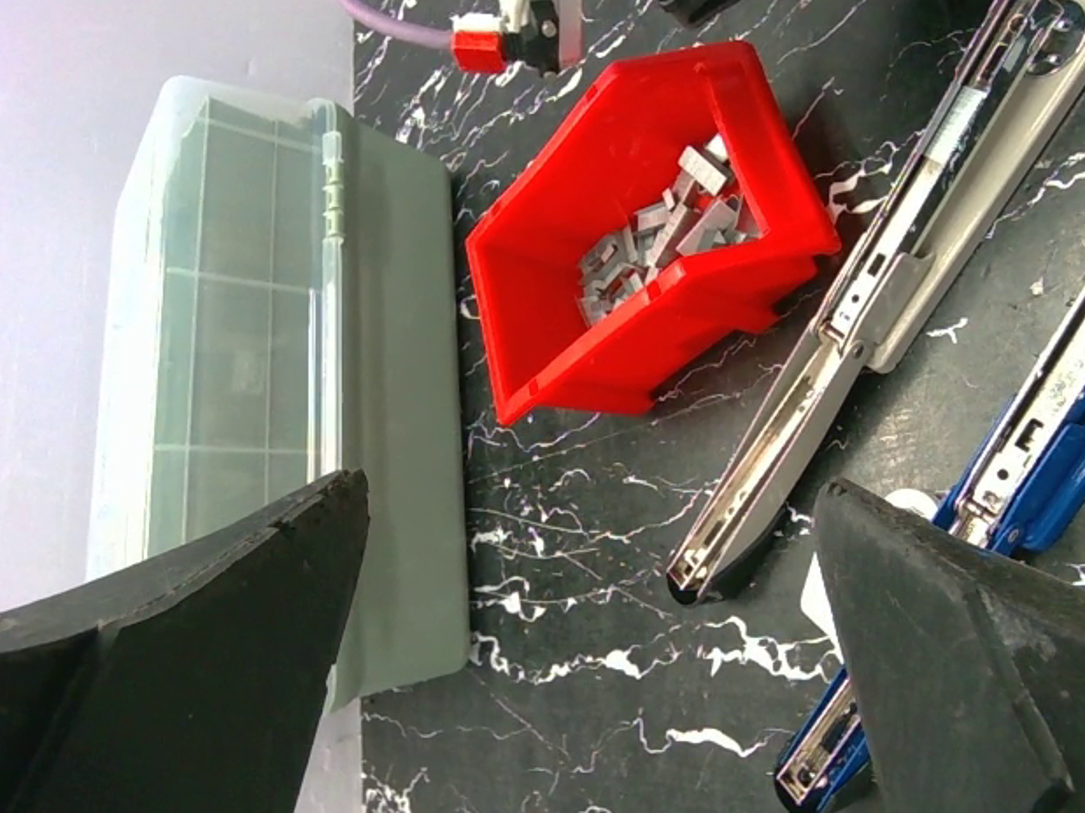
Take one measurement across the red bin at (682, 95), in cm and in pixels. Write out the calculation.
True size: about 13.4 cm
Edge pixels: (572, 113), (684, 364)
Size in pixels = sqrt((684 - 572)^2 + (364 - 113)^2) = 275 px
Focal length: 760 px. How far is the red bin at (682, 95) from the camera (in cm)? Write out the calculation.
Distance from the camera = focal length * true size / size in pixels = 760 * 13.4 / 275 = 37.0 cm
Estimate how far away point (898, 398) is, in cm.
30.8
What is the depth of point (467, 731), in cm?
53.0
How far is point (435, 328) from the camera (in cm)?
56.7
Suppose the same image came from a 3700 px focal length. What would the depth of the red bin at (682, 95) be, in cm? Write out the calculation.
Distance from the camera = focal length * true size / size in pixels = 3700 * 13.4 / 275 = 180.3 cm
